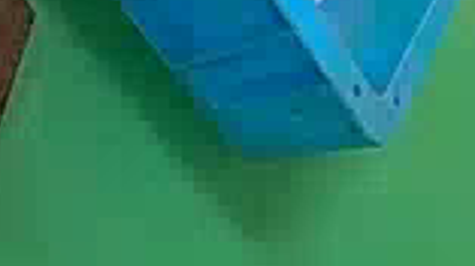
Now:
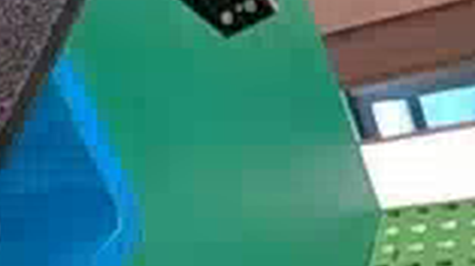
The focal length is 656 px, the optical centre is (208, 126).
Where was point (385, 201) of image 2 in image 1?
out of view
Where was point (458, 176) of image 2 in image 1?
out of view
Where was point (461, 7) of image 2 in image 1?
out of view
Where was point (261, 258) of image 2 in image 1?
out of view
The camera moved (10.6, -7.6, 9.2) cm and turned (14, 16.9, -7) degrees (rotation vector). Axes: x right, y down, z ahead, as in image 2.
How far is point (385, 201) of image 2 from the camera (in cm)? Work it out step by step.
Same point in image 1: out of view, so can't triangulate
Depth ≈ 132.0 cm
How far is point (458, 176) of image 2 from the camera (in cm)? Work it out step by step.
Same point in image 1: out of view, so can't triangulate
Depth ≈ 141.4 cm
